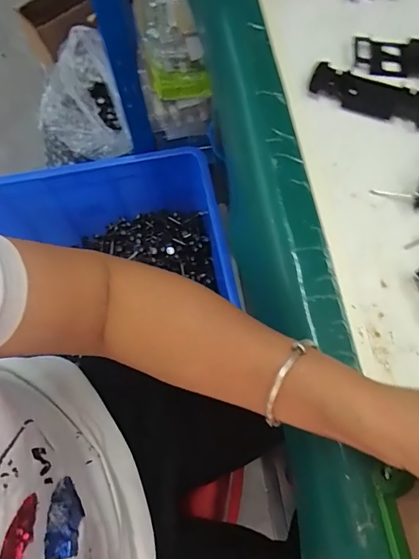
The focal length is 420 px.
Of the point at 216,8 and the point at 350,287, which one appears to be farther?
the point at 216,8

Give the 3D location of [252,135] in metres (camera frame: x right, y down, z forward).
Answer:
(0.044, -0.144, 0.430)

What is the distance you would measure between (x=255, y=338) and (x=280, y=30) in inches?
13.99

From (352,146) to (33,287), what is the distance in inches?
12.55

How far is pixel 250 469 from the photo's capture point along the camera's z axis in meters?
1.02

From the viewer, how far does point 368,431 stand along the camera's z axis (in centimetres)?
23.4

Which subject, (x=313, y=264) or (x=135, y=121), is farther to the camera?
(x=135, y=121)

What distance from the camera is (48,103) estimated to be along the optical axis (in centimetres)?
110.0

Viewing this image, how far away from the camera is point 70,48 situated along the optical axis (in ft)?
3.70

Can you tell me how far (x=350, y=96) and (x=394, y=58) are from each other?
0.250 feet

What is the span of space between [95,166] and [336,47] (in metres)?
0.64

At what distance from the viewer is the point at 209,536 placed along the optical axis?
52.8cm

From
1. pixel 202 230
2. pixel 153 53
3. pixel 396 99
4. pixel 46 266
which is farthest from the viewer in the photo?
pixel 202 230

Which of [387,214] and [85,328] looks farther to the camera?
[387,214]

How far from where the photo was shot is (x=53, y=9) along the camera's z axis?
4.191 feet

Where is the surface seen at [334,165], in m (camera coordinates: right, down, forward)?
(0.120, -0.109, 0.407)

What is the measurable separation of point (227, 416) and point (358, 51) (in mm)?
453

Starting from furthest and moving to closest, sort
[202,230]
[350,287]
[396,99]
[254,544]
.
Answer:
[202,230] > [254,544] > [396,99] > [350,287]

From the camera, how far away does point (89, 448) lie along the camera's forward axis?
371mm

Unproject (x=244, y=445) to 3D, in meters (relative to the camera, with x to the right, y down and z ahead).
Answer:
(0.047, 0.223, 0.558)

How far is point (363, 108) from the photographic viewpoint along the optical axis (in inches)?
16.79

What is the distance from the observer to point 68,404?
1.296 ft

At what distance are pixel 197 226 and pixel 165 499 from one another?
74.2 centimetres
